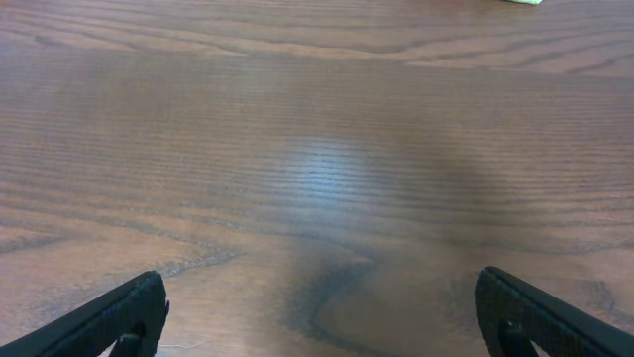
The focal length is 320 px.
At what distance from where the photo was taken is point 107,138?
0.242 m

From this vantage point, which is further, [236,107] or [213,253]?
[236,107]

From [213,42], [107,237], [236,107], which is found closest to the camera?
[107,237]

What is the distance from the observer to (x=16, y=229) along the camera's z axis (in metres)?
0.205

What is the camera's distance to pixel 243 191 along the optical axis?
0.718 feet

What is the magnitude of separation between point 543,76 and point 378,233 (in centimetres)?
21.2

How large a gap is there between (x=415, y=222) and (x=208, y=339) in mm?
140

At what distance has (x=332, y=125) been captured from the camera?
248 millimetres

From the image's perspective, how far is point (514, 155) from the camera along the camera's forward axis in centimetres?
23.4

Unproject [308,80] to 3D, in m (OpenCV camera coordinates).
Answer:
(-0.005, -0.082, 0.273)

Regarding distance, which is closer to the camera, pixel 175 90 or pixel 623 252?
pixel 623 252

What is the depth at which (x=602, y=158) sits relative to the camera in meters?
0.232

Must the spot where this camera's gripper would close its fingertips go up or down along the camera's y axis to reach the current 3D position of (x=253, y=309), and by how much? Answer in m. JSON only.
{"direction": "down", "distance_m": 0.040}

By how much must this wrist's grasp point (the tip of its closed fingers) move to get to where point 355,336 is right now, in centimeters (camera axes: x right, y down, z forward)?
(2.2, 5.1, 7.9)

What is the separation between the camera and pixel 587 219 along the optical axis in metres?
0.208

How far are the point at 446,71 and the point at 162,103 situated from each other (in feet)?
0.790

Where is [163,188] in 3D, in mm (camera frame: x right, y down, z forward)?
(-103, 8, 220)

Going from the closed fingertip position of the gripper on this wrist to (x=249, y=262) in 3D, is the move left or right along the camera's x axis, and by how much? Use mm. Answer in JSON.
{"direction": "left", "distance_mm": 39}

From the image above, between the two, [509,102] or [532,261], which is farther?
[509,102]

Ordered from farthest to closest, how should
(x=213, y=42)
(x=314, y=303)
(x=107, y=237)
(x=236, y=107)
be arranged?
(x=213, y=42) → (x=236, y=107) → (x=107, y=237) → (x=314, y=303)

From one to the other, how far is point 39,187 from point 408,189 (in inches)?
10.03

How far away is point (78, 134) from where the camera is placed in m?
0.244

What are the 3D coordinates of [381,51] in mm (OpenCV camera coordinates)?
(62, -115, 292)

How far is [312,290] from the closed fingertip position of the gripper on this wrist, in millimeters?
96

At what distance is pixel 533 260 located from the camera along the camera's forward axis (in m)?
0.194

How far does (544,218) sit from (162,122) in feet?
0.921

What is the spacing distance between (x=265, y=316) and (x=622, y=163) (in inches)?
10.63
